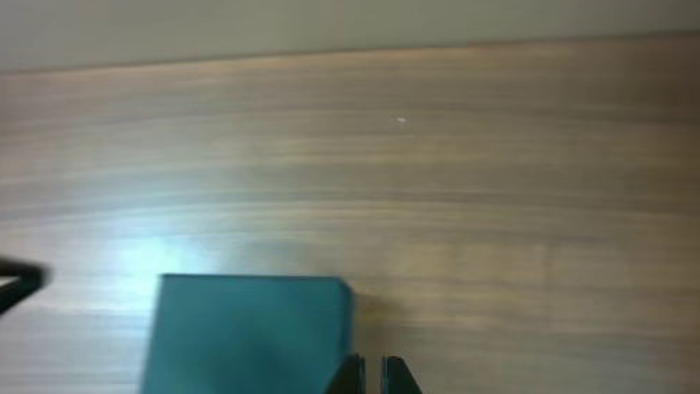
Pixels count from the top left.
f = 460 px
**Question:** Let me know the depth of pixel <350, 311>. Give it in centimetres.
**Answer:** 48.5 centimetres

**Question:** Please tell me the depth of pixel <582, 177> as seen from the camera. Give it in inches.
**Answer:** 21.3 inches

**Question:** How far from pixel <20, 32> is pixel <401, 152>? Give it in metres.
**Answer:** 0.575 metres

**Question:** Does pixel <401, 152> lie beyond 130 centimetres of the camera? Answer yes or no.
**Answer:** no

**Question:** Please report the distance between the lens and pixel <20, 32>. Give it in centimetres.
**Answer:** 67.9 centimetres

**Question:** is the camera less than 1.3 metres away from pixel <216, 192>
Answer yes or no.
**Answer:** yes

